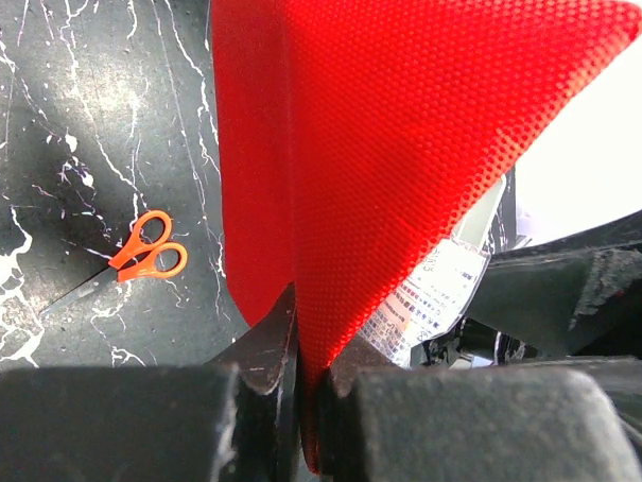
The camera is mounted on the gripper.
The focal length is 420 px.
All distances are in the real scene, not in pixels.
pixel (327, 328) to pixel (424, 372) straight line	2 inches
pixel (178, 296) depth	11 inches
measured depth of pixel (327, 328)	3 inches
